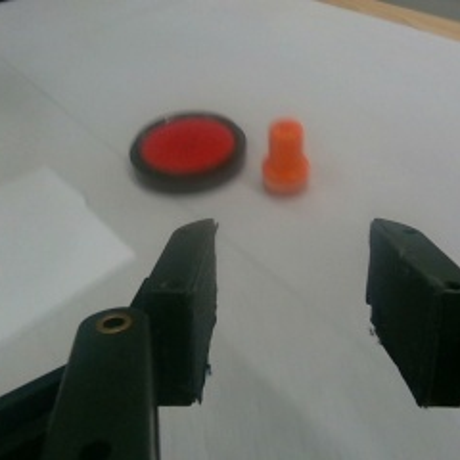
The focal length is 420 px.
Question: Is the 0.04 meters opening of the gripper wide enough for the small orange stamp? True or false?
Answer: true

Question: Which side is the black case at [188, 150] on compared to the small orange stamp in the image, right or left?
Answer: left

